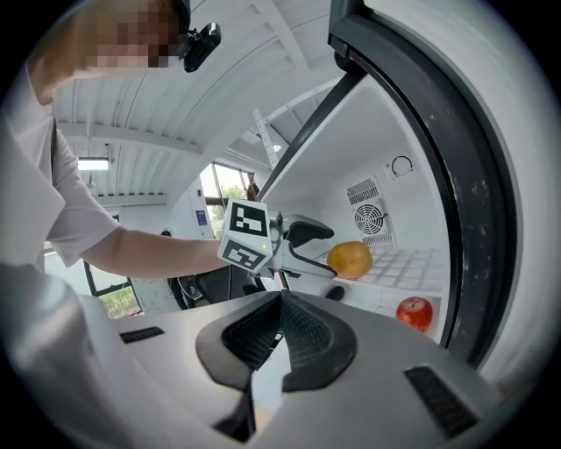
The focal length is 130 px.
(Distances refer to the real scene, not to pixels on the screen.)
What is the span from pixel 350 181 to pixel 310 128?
233 millimetres

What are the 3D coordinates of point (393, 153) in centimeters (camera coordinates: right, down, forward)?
(23.6, -15.3, 21.0)

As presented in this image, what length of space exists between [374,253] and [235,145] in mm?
5159

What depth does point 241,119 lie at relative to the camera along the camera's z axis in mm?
1482

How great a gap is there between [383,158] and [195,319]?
0.382 meters

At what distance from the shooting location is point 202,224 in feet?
11.336

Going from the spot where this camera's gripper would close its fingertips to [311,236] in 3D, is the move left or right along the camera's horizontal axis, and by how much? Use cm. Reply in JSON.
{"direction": "right", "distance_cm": 6.9}

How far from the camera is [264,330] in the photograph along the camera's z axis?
78 millimetres

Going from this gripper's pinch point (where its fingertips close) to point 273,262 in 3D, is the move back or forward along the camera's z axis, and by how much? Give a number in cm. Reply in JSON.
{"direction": "forward", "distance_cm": 8.1}

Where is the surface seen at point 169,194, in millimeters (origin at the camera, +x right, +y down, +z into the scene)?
(-2649, -737, 2570)

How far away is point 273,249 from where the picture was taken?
0.193 metres

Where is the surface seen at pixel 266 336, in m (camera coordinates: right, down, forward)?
(-0.010, 0.081, 0.080)

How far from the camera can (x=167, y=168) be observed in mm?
1922

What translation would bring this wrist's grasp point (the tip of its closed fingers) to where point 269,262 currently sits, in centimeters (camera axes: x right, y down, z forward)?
(-1.0, 0.1, 7.9)

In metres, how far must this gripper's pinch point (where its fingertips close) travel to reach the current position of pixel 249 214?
0.109

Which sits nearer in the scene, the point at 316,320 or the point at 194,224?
the point at 316,320

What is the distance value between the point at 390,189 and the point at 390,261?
0.157m

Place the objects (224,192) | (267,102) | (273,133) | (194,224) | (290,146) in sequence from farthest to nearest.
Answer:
(224,192), (194,224), (267,102), (273,133), (290,146)

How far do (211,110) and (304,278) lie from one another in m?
2.109

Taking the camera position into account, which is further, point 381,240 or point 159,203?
point 159,203

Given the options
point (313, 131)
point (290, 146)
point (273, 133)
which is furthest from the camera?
point (273, 133)

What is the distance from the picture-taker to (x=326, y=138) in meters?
0.158

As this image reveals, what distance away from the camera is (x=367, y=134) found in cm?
15.6

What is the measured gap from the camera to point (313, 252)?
42.9 centimetres

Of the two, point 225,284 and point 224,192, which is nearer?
point 225,284

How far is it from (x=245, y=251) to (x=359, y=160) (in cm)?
29.0

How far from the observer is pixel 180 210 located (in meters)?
2.970
